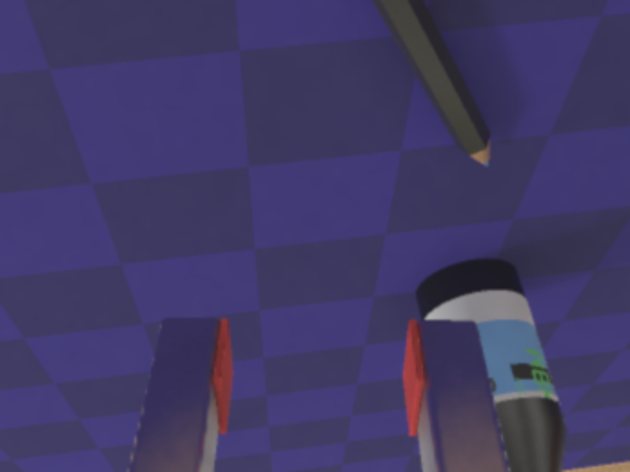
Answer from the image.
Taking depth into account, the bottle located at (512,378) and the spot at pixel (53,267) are 17.2 cm apart.
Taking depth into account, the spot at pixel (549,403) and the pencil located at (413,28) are 16.1 cm apart.
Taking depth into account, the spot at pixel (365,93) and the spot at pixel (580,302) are 19.3 cm apart.
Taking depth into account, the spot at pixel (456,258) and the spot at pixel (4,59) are 18.8 cm apart.
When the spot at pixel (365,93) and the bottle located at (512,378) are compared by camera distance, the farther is the bottle located at (512,378).
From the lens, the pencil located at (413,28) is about 19.8 cm away.
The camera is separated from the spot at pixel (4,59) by 19.9 cm.
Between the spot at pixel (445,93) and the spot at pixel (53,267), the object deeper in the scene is the spot at pixel (53,267).
